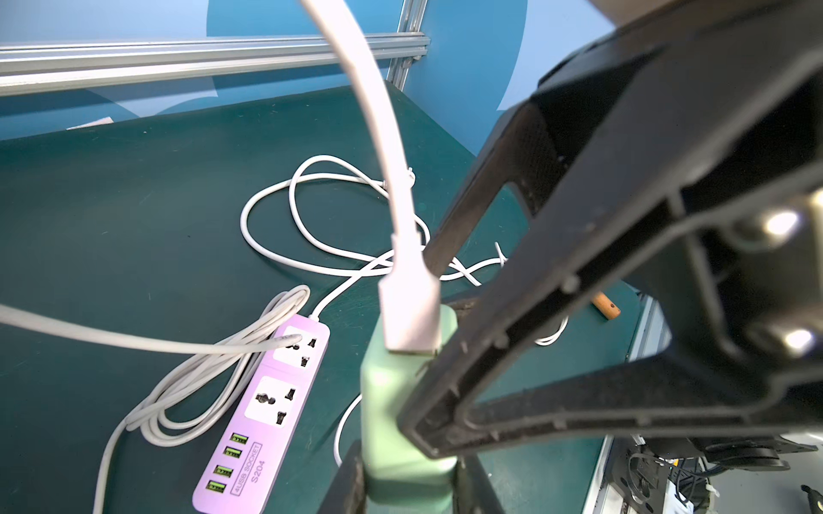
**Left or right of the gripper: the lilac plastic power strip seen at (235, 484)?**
Left.

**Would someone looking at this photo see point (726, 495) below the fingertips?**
Yes.

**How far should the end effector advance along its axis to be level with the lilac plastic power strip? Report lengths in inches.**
2.5 inches.

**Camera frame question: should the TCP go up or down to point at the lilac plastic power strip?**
Down.

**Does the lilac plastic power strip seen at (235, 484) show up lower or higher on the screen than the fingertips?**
Lower.

